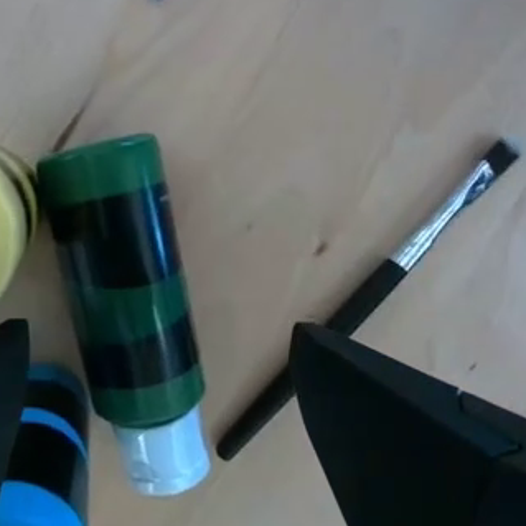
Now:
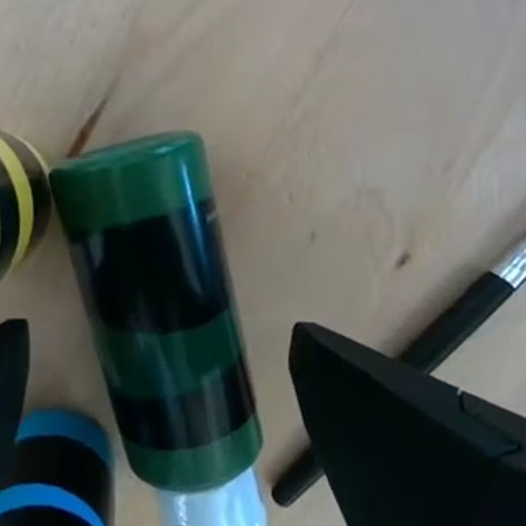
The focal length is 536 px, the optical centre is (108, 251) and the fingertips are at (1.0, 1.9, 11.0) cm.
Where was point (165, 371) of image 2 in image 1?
[125, 321]
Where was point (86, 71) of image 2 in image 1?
[68, 86]
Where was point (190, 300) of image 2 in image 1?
[144, 264]
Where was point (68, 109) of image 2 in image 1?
[52, 116]
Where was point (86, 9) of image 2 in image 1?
[70, 38]
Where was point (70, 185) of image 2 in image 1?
[50, 170]
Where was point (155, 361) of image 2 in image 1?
[116, 312]
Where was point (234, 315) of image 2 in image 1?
[182, 280]
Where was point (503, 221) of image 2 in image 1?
[397, 219]
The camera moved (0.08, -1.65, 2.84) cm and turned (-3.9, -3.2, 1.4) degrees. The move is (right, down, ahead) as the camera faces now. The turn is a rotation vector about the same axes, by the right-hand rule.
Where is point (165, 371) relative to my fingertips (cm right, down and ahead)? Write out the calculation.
In image 1: (125, 321)
Lens distortion: small
Corrected for the turn = (125, 321) rotated by (3.9, 3.2, -1.4) degrees = (156, 284)
Shift in y = 284 - 371 = -87 px
Pixels from centre = 284 - 251 = 33 px
Depth = (focal length * move down - pixels from centre * move ahead) / shift = (536 * (-1.65) - 33 * 2.84) / (-87) = (-884.4 - 93.72) / (-87) = -978.12 / (-87) = 11.2 cm
Right of the camera = (x - centre x) * depth / focal length = (165 - 108) * 11.2 / 536 = 1.2 cm
Down from the camera = (y - centre y) * depth / focal length = (371 - 251) * 11.2 / 536 = 2.5 cm
Offset = (right, down, depth) - fingertips = (1.2, 2.5, 11.2) - (1.0, 1.9, 11.0) = (0.2, 0.6, 0.2) cm
Between the fingers? yes
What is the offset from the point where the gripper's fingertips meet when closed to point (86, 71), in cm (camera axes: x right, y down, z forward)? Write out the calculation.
In image 1: (68, 86)
Lens distortion: small
Corrected for the turn = (68, 86) rotated by (3.9, 3.2, -1.4) degrees = (93, 46)
Shift in y = 46 - 71 = -25 px
Pixels from centre = 46 - 251 = -205 px
Depth = (focal length * move down - pixels from centre * move ahead) / shift = (536 * (-1.65) - (-205) * 2.84) / (-25) = (-884.4 - (-582.2)) / (-25) = -302.2 / (-25) = 12.1 cm
Right of the camera = (x - centre x) * depth / focal length = (86 - 108) * 12.1 / 536 = -0.5 cm
Down from the camera = (y - centre y) * depth / focal length = (71 - 251) * 12.1 / 536 = -4.1 cm
Offset = (right, down, depth) - fingertips = (-0.5, -4.1, 12.1) - (1.0, 1.9, 11.0) = (-1.5, -6.0, 1.1) cm
Between the fingers? no
